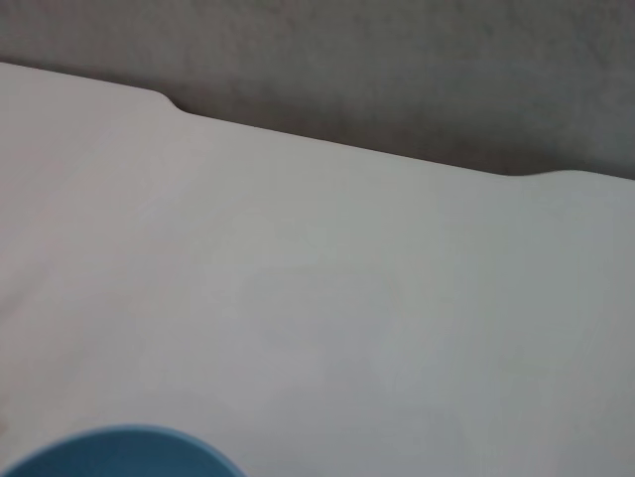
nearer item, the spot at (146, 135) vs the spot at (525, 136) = spot at (525, 136)
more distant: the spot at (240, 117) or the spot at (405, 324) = spot at (240, 117)
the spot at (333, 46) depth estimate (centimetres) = 49
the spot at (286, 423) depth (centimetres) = 34
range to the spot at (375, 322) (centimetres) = 38
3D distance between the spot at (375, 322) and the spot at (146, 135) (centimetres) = 30
